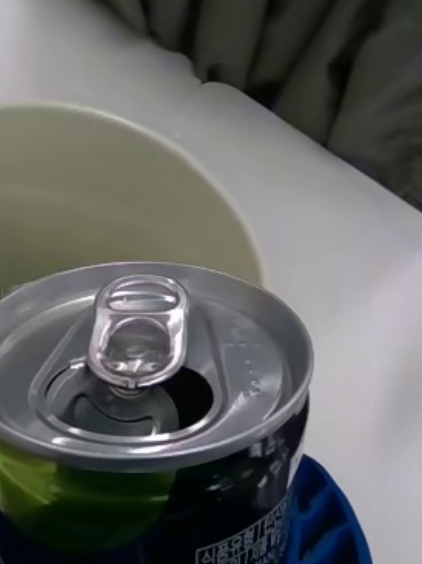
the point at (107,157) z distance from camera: 0.343 meters
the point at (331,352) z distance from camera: 0.596 meters
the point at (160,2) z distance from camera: 0.674 meters
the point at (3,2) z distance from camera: 0.697 meters
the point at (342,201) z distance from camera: 0.718 meters
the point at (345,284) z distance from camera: 0.651 meters
